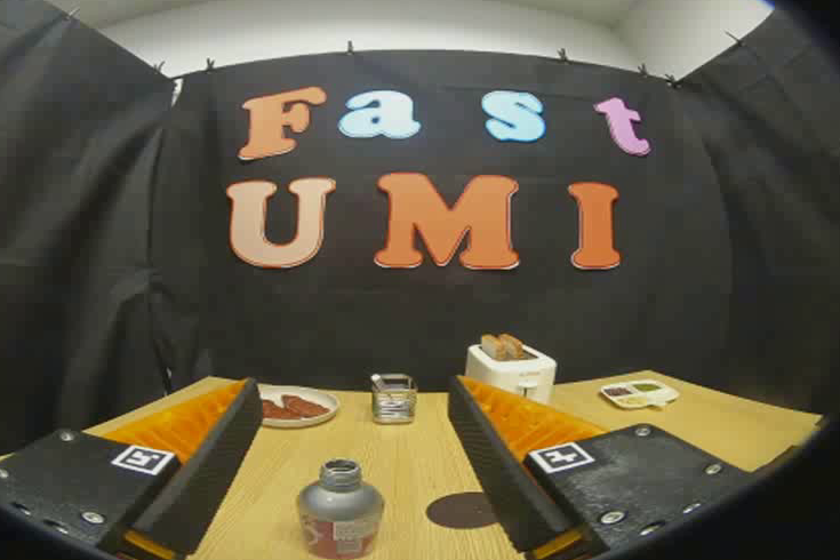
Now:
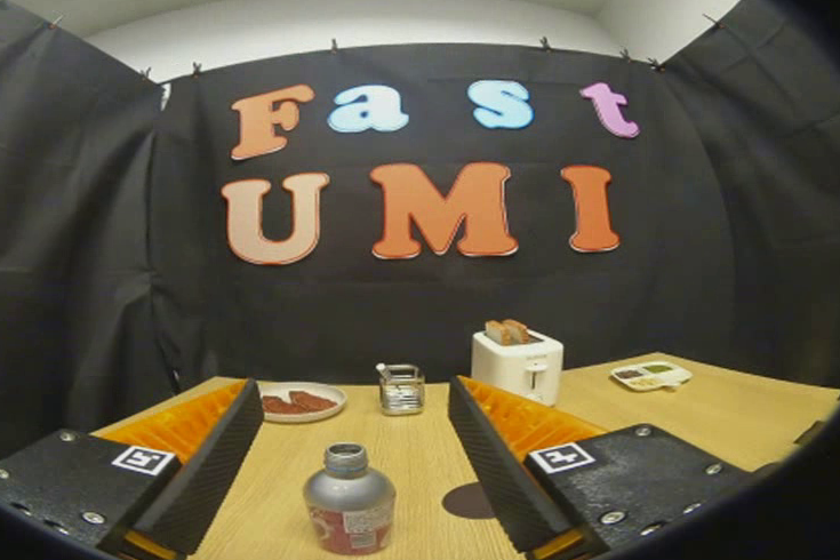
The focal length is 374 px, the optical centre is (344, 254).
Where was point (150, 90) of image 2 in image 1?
[161, 85]
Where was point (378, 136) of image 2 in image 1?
[388, 143]
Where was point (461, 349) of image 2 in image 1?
[455, 359]
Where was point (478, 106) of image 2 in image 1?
[490, 117]
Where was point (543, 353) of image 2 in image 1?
[536, 370]
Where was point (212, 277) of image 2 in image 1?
[212, 277]
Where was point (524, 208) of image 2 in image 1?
[528, 223]
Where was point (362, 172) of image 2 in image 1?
[370, 178]
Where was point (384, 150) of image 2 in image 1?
[393, 157]
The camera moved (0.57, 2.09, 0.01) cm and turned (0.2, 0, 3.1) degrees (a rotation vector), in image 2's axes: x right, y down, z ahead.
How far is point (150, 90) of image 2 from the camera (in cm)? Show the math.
Same point in image 1: (161, 85)
Lens distortion: too large to triangulate
Depth by eye ≈ 103.7 cm
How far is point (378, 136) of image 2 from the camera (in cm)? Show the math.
Same point in image 1: (388, 143)
Lens distortion: too large to triangulate
Depth by eye ≈ 94.4 cm
